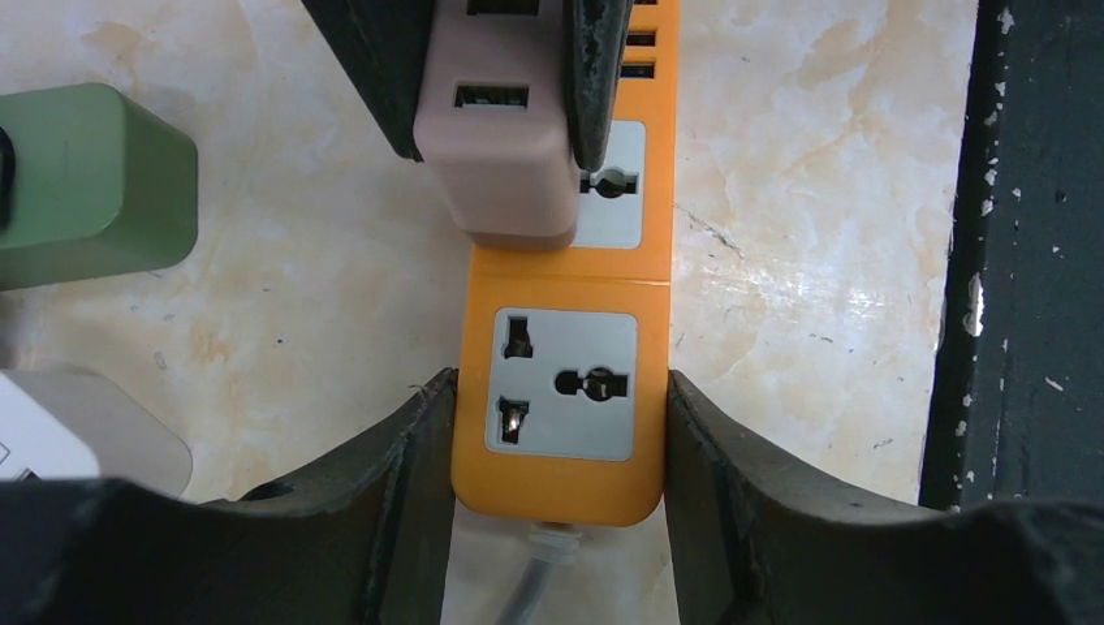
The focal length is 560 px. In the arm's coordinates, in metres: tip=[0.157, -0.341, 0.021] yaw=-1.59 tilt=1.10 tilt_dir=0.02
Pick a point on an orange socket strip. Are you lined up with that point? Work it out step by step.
Orange socket strip: at (591, 280)
Where the gripper would land if it went straight down: (561, 385)
Gap right in the image ≈ 0.009 m
Gap up in the image ≈ 0.022 m
Image right, in the arm's axes = (cos(yaw), sin(yaw)) = (cos(-1.59), sin(-1.59)) = (-0.019, -1.000)
Image up, in the arm's axes = (-sin(yaw), cos(yaw)) = (1.000, -0.019)
Move = gap right × image right + gap up × image up = 0.009 × (-0.019, -1.000) + 0.022 × (1.000, -0.019) = (0.022, -0.009) m
Target = tip + move = (0.157, -0.341) + (0.022, -0.009) = (0.179, -0.350) m
Length of the move = √(0.022² + (-0.009)²) = 0.024 m
Lined up (within 0.02 m)? 0.024 ≥ 0.02, so no
